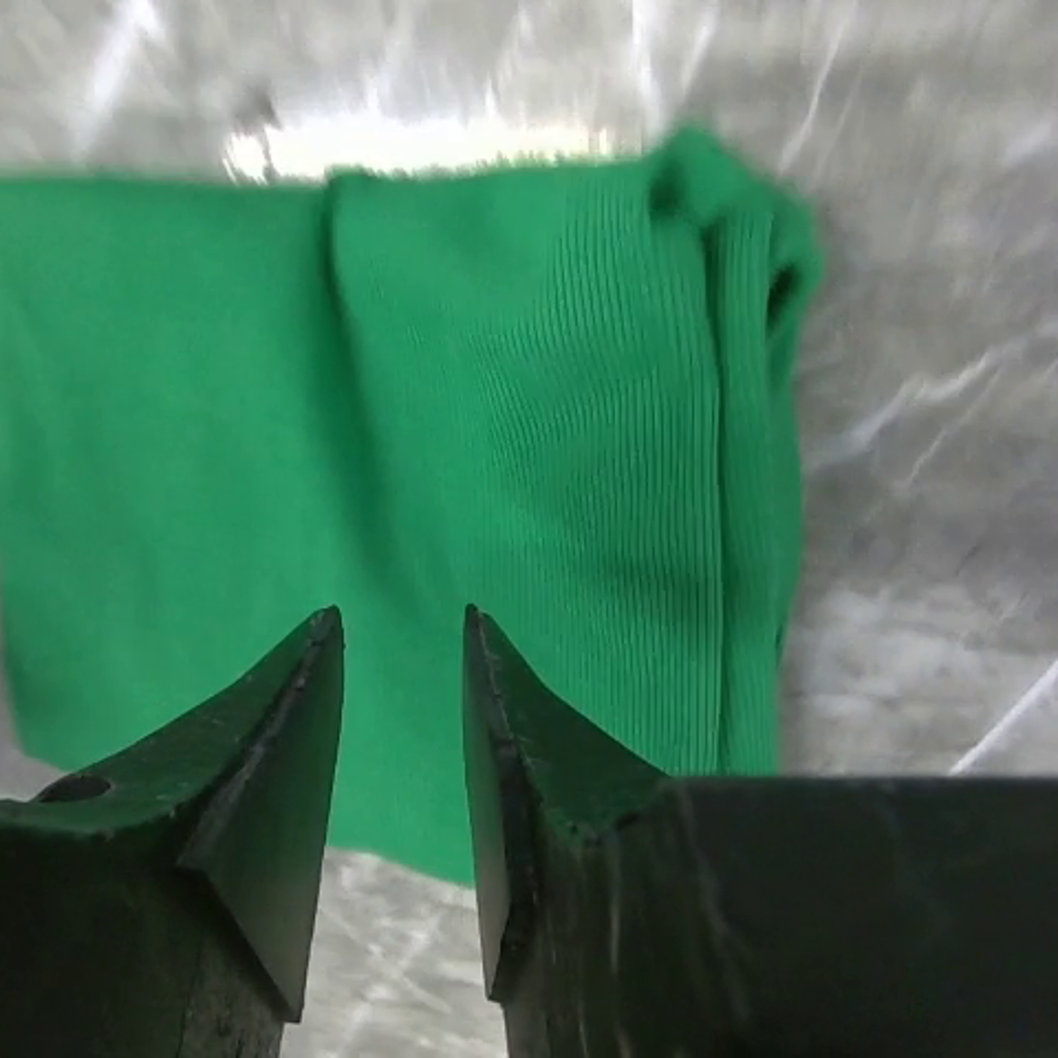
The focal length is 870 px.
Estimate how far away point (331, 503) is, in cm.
20.0
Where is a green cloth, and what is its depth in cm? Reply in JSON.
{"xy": [395, 397], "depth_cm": 18.7}
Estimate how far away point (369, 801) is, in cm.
22.4
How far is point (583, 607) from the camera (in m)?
0.182
